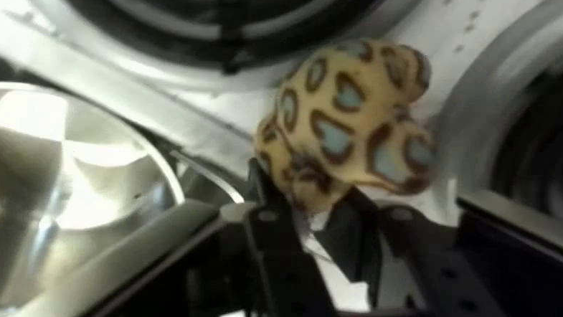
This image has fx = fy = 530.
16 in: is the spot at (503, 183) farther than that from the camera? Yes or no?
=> no
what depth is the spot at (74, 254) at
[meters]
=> 0.268 m
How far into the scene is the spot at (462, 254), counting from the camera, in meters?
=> 0.115 m
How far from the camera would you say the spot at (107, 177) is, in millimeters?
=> 264 mm
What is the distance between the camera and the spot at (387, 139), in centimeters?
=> 13.2 cm
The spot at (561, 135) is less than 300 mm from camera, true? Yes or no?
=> yes
